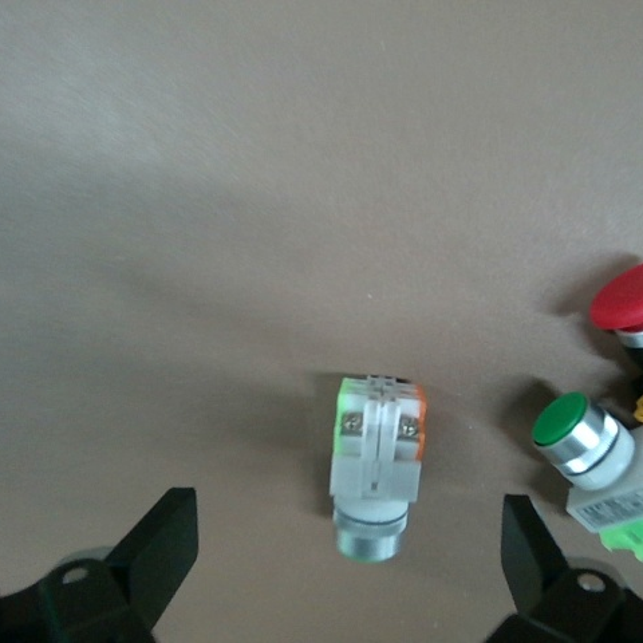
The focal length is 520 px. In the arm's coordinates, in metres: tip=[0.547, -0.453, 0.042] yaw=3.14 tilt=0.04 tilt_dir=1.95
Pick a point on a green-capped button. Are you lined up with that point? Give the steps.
Green-capped button: at (564, 411)
Going straight down, the gripper lands at: (352, 503)
Error right in the picture ≈ 0.076 m
Error up in the picture ≈ 0.028 m
Picture right, in the arm's axes = (cos(yaw), sin(yaw)) = (cos(3.14), sin(3.14)) = (-1.000, 0.002)
Picture up, in the arm's axes = (-sin(yaw), cos(yaw)) = (-0.002, -1.000)
Move = error right × picture right + error up × picture up = 0.076 × (-1.000, 0.002) + 0.028 × (-0.002, -1.000) = (-0.076, -0.028) m
Target = tip + move = (0.547, -0.453) + (-0.076, -0.028) = (0.471, -0.481) m
Length of the move = √((-0.076)² + (-0.028)²) = 0.081 m
Lined up (within 0.02 m)? 0.081 ≥ 0.02, so no
